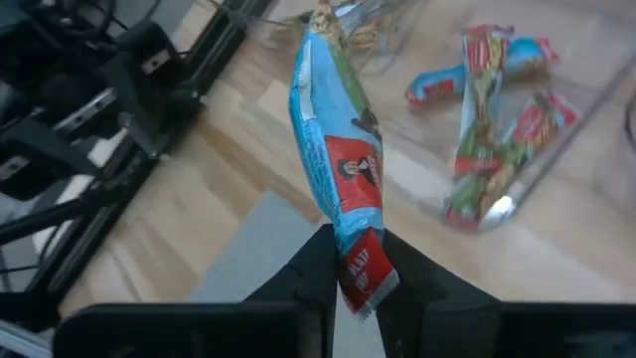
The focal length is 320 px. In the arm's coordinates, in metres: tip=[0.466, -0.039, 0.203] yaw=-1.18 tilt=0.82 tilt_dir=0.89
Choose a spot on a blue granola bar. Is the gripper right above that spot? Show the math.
Blue granola bar: pixel (332, 150)
Where the gripper would land: (349, 234)
Error right in the picture ~ 0.006 m, after correcting for the viewing angle (in raw pixels, the point is left of the landing spot)
Error up in the picture ~ 0.019 m
Picture right, in the arm's axes = (cos(yaw), sin(yaw)) = (cos(-1.18), sin(-1.18)) = (0.381, -0.925)
Picture up, in the arm's axes = (-sin(yaw), cos(yaw)) = (0.925, 0.381)
Move = error right * picture right + error up * picture up = 0.006 * (0.381, -0.925) + 0.019 * (0.925, 0.381) = (0.020, 0.002) m
Target = tip + move = (0.466, -0.039) + (0.020, 0.002) = (0.486, -0.037) m
Distance to move = sqrt(0.020**2 + 0.002**2) = 0.02010 m
Lined up (within 0.02 m)? 0.02010 >= 0.02, so no
